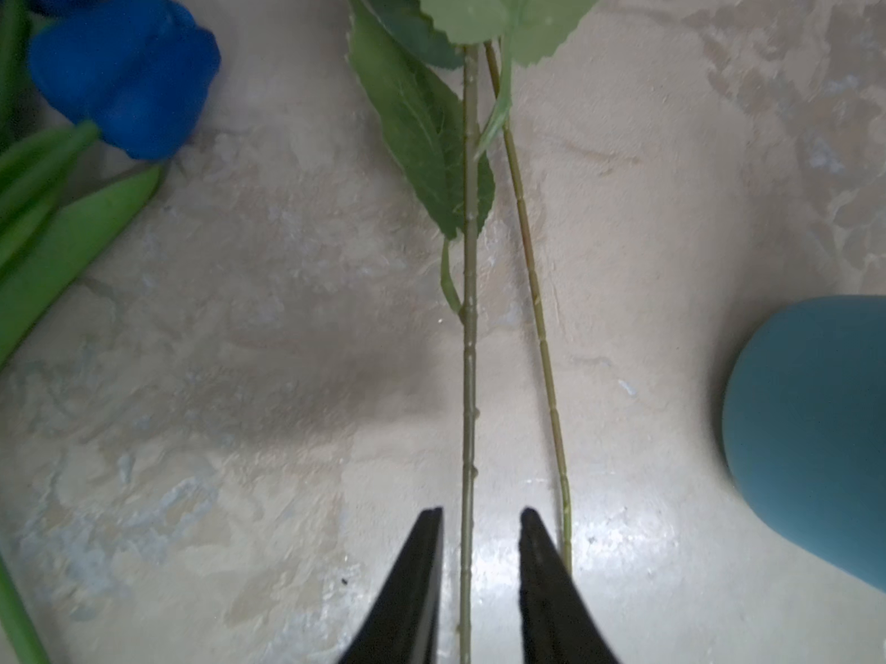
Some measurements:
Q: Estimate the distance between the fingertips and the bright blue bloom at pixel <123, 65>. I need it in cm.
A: 15.3
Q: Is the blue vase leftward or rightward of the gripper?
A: right
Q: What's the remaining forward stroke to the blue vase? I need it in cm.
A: 2.2
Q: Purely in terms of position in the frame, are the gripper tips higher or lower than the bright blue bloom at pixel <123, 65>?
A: lower
